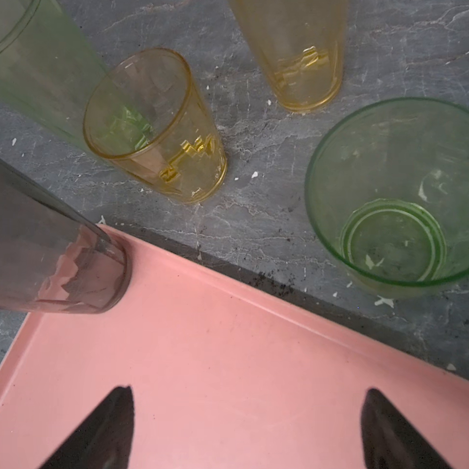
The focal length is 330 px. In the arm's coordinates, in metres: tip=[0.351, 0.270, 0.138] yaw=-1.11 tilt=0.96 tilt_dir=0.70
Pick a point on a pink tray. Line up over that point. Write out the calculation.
Pink tray: at (248, 376)
Where the gripper would land: (307, 391)
Gap right in the picture ≈ -0.037 m
Gap up in the picture ≈ 0.008 m
Picture right, in the arm's axes = (cos(yaw), sin(yaw)) = (cos(-1.11), sin(-1.11)) = (0.445, -0.896)
Picture up, in the arm's axes = (-sin(yaw), cos(yaw)) = (0.896, 0.445)
Move = gap right × picture right + gap up × picture up = -0.037 × (0.445, -0.896) + 0.008 × (0.896, 0.445) = (-0.009, 0.037) m
Target = tip + move = (0.351, 0.270) + (-0.009, 0.037) = (0.342, 0.307) m
Length of the move = √((-0.009)² + 0.037²) = 0.038 m
Lined up before the move (within 0.02 m)? 0.038 ≥ 0.02, so no
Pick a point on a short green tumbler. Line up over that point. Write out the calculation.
Short green tumbler: at (407, 226)
Where the gripper would land: (307, 391)
Gap right in the picture ≈ 0.075 m
Gap up in the picture ≈ 0.091 m
Picture right, in the arm's axes = (cos(yaw), sin(yaw)) = (cos(-1.11), sin(-1.11)) = (0.445, -0.896)
Picture up, in the arm's axes = (-sin(yaw), cos(yaw)) = (0.896, 0.445)
Move = gap right × picture right + gap up × picture up = 0.075 × (0.445, -0.896) + 0.091 × (0.896, 0.445) = (0.115, -0.027) m
Target = tip + move = (0.351, 0.270) + (0.115, -0.027) = (0.466, 0.243) m
Length of the move = √(0.115² + (-0.027)²) = 0.118 m
Lined up before the move (within 0.02 m)? 0.118 ≥ 0.02, so no
